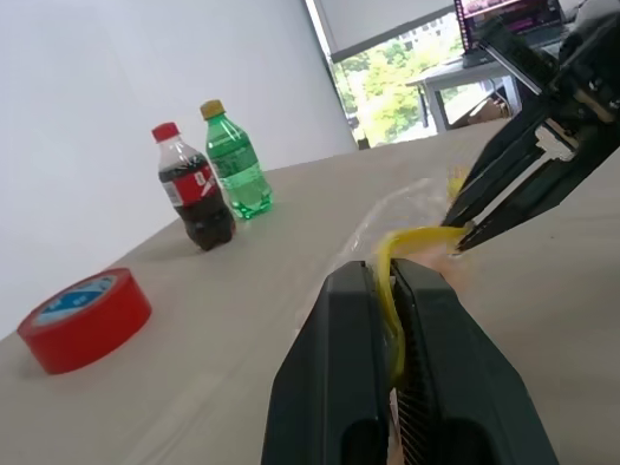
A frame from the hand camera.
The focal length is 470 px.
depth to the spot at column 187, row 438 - 28.1 centimeters
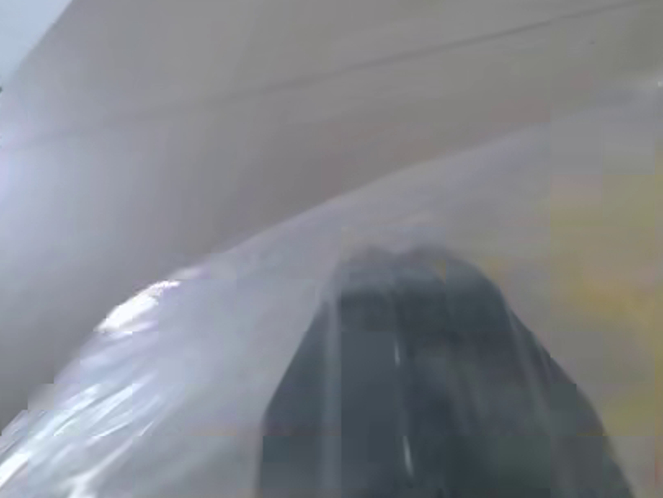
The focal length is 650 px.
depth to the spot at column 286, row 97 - 31.3 centimeters
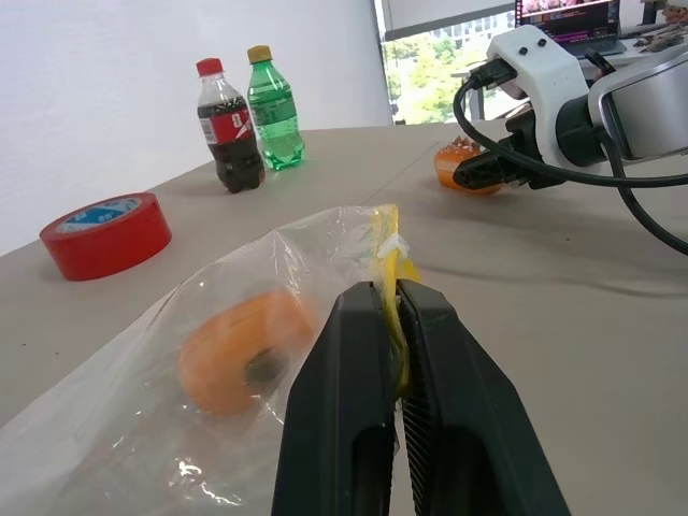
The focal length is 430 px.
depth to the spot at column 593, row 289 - 23.1 centimeters
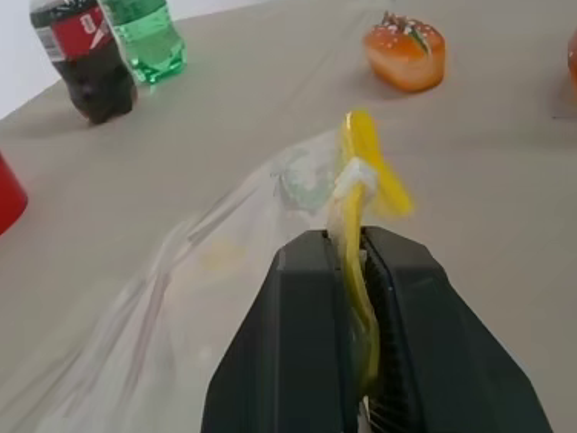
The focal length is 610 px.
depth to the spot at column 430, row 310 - 7.1 centimeters
